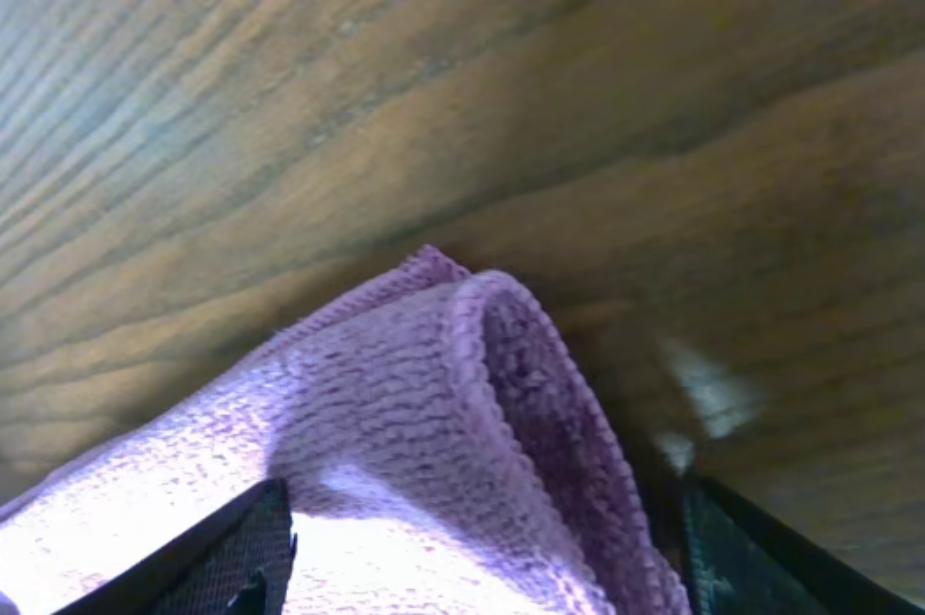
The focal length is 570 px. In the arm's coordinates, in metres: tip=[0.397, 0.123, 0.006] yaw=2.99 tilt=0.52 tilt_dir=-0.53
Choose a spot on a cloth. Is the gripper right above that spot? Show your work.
Cloth: at (412, 405)
Spot straight below the gripper: (479, 523)
Gap right in the picture ≈ -0.005 m
Gap up in the picture ≈ 0.025 m
Picture right, in the arm's axes = (cos(yaw), sin(yaw)) = (cos(2.99), sin(2.99)) = (-0.989, 0.151)
Picture up, in the arm's axes = (-sin(yaw), cos(yaw)) = (-0.151, -0.989)
Move = gap right · picture right + gap up · picture up = -0.005 · (-0.989, 0.151) + 0.025 · (-0.151, -0.989) = (0.001, -0.025) m
New position = tip + move = (0.397, 0.123) + (0.001, -0.025) = (0.398, 0.098) m
Length of the move = √(0.001² + (-0.025)²) = 0.025 m
Lined up (within 0.02 m)? 0.025 ≥ 0.02, so no
